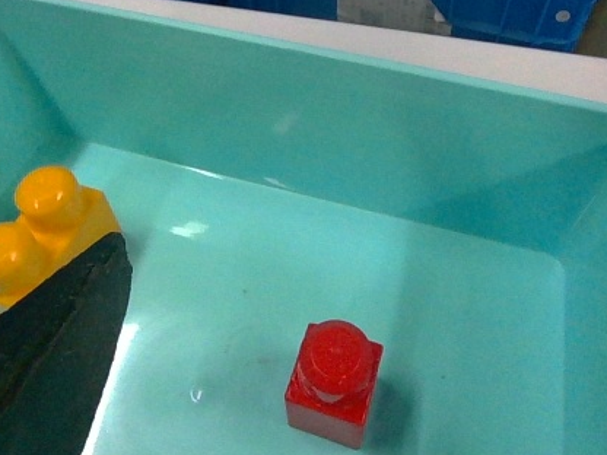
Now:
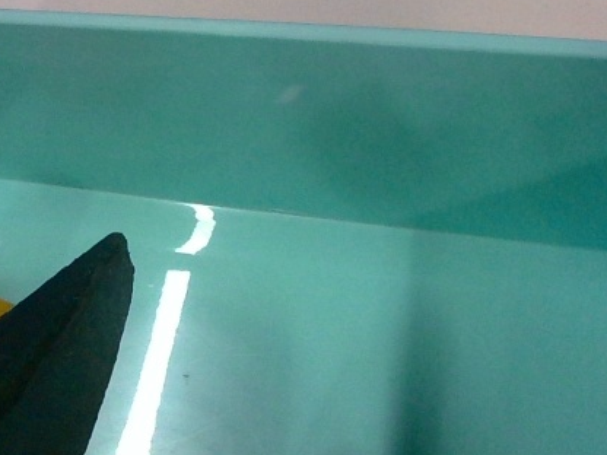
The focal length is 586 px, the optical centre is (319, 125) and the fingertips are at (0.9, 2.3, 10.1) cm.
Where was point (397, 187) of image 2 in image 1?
[399, 183]
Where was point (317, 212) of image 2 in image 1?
[342, 199]
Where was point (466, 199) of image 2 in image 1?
[446, 197]
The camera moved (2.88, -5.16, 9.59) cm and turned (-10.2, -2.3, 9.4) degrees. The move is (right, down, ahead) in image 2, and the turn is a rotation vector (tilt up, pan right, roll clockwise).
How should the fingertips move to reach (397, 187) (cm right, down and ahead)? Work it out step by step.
Match in image 1: (399, 183)
Lens distortion: small
Without the rotation = (399, 183) rotated by (10.2, 2.3, -9.4) degrees = (423, 63)
Disparity in y = 63 − 187 = -124 px
Pixels from centre = 63 − 125 = -62 px
Depth = (focal length × move down − pixels from centre × move ahead) ÷ disparity = (586 × (-5.16) − (-62) × 9.59) ÷ (-124) = (-3023.76 − (-594.58)) ÷ (-124) = -2429.18 ÷ (-124) = 19.6 cm
Right of the camera = (x − centre x) × depth ÷ focal length = (397 − 319) × 19.6 ÷ 586 = 2.6 cm
Down from the camera = (y − centre y) × depth ÷ focal length = (187 − 125) × 19.6 ÷ 586 = 2.1 cm
Offset = (right, down, depth) − fingertips = (2.6, 2.1, 19.6) − (0.9, 2.3, 10.1) = (1.7, -0.2, 9.5) cm
If I closed now, would that point be between the fingertips? no
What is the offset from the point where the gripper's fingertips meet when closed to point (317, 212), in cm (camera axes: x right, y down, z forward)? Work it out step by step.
Match in image 1: (342, 199)
Lens distortion: small
Without the rotation = (342, 199) rotated by (10.2, 2.3, -9.4) degrees = (369, 88)
Disparity in y = 88 − 212 = -124 px
Pixels from centre = 88 − 125 = -37 px
Depth = (focal length × move down − pixels from centre × move ahead) ÷ disparity = (586 × (-5.16) − (-37) × 9.59) ÷ (-124) = (-3023.76 − (-354.83)) ÷ (-124) = -2668.93 ÷ (-124) = 21.5 cm
Right of the camera = (x − centre x) × depth ÷ focal length = (317 − 319) × 21.5 ÷ 586 = -0.1 cm
Down from the camera = (y − centre y) × depth ÷ focal length = (212 − 125) × 21.5 ÷ 586 = 3.2 cm
Offset = (right, down, depth) − fingertips = (-0.1, 3.2, 21.5) − (0.9, 2.3, 10.1) = (-1.0, 0.9, 11.4) cm
If I closed now, would that point be between the fingertips? no
